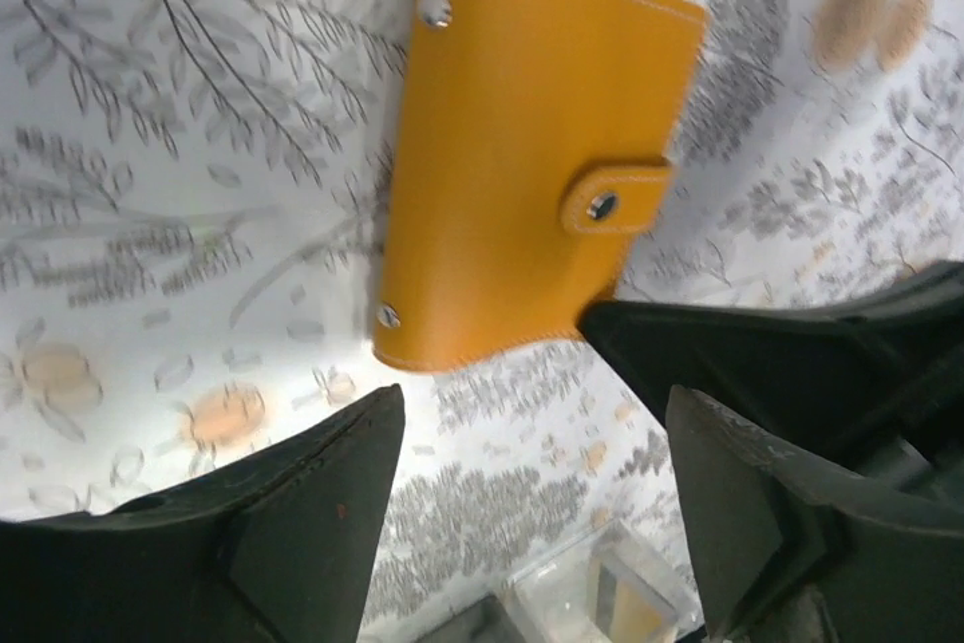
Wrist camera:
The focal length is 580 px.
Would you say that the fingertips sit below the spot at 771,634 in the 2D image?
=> no
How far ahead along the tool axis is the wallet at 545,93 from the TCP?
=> 0.043 m
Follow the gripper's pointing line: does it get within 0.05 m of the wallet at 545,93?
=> no
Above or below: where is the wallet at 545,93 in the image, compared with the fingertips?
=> above
